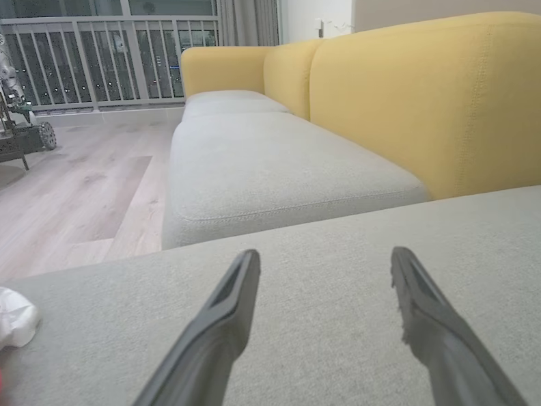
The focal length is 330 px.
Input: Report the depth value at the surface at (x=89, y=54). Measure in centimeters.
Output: It's roughly 371.1 cm from the lens.
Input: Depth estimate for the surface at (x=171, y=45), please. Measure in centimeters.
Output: 376.8 cm from the camera.
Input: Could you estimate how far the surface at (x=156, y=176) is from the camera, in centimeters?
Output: Looks like 202.5 cm.
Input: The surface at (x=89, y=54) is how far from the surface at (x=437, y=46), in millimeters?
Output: roughly 3857 mm
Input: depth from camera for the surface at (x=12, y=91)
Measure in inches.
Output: It's roughly 103.2 in from the lens.
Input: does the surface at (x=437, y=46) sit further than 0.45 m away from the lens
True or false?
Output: true
